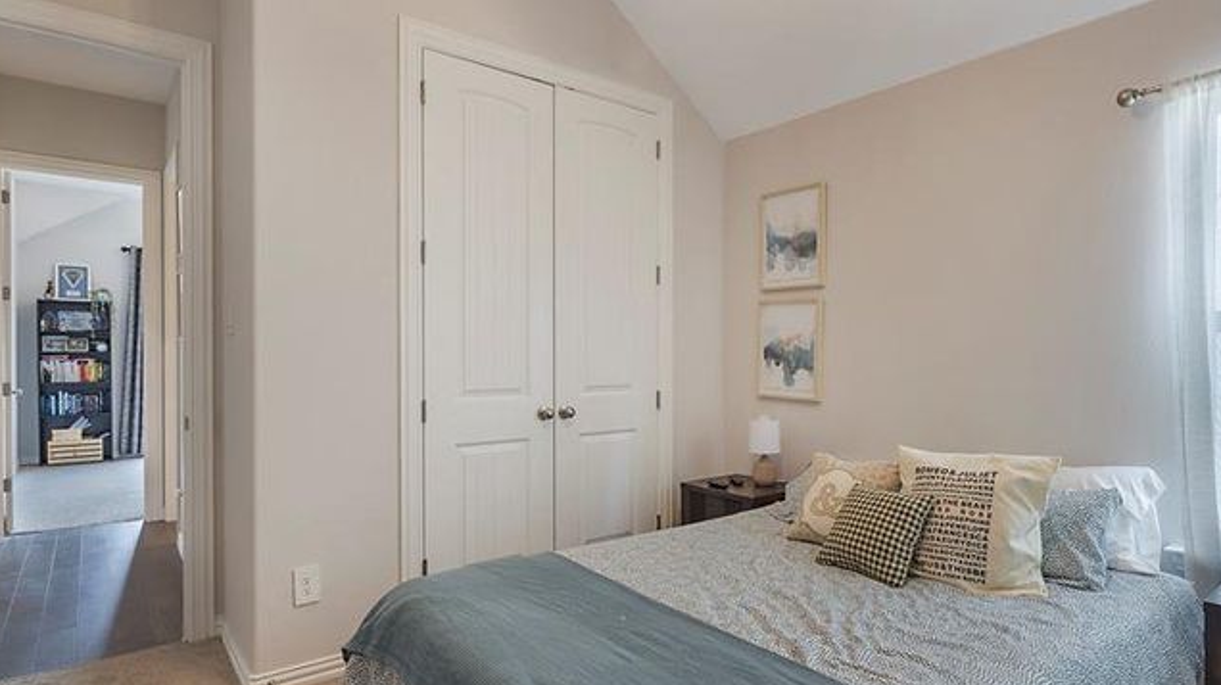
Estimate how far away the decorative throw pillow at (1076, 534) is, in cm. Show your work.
Opposite edges: (1081, 489), (1081, 590)
Real size ≈ 30.7 cm
Size in the image = 590 - 489 = 101 px
Focal length ≈ 720 px
Depth = focal length * real size / size in the image = 720 * 30.7 / 101 = 218.9 cm
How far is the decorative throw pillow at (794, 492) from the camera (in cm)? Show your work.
Opposite edges: (809, 467), (779, 521)
Real size ≈ 25.1 cm
Size in the image = sqrt((809 - 779)^2 + (521 - 467)^2) = 62 px
Depth = focal length * real size / size in the image = 720 * 25.1 / 62 = 291.5 cm
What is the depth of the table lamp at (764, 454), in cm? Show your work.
Opposite edges: (764, 414), (764, 486)
Real size ≈ 35.8 cm
Size in the image = 486 - 414 = 72 px
Depth = focal length * real size / size in the image = 720 * 35.8 / 72 = 358.0 cm
